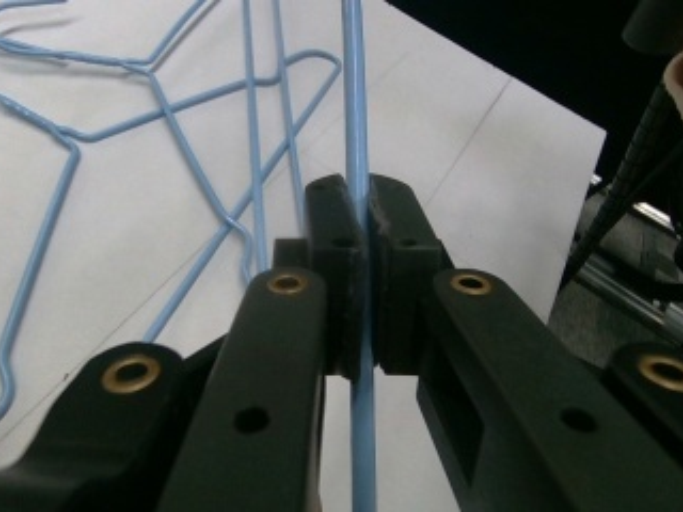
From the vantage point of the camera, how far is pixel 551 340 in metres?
0.068

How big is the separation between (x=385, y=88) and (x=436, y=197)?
0.116 metres

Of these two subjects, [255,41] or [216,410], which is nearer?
[216,410]

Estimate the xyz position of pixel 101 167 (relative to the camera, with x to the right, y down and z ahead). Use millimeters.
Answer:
(-142, -52, 267)

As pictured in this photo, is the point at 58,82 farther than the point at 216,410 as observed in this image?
Yes

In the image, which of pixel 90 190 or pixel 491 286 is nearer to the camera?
pixel 491 286

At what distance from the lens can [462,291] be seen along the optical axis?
7.9cm

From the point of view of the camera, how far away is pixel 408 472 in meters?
0.230

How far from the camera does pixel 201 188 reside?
11.07 inches

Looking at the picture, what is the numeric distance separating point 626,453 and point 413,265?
0.149 feet

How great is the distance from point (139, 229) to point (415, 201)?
7.72 inches

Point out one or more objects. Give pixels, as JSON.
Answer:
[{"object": "blue hanger wire", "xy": [357, 97]}]

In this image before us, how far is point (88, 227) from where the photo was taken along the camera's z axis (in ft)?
0.803

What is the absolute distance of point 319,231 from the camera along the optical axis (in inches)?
3.72

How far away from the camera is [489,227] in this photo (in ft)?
1.119

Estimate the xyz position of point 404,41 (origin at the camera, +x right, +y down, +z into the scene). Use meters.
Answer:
(0.059, -0.203, 0.440)

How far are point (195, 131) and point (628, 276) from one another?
1.358 m

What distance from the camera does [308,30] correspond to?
404 mm
